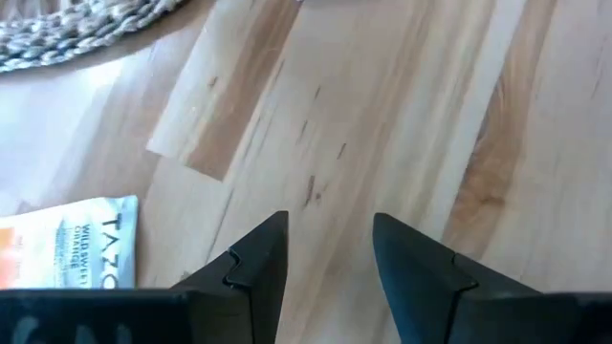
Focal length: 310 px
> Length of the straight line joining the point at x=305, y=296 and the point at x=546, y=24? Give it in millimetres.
137
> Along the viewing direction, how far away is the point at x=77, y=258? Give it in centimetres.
13.3
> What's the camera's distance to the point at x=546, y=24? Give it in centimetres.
11.6
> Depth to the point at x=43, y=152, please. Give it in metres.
0.154
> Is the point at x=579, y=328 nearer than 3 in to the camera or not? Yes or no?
yes
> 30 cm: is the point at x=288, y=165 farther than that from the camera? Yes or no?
no
